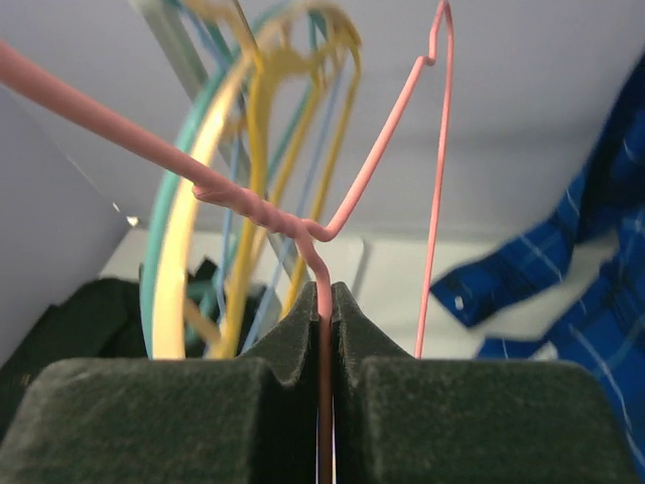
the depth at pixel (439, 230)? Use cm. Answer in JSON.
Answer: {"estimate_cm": 71.1}
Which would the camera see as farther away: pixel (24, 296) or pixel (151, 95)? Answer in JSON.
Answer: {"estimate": "pixel (24, 296)"}
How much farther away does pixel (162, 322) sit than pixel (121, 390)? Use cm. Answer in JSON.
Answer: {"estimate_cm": 15.1}
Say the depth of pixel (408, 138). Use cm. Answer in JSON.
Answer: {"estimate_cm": 58.8}
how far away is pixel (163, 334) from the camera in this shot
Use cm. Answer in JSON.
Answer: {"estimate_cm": 18.3}
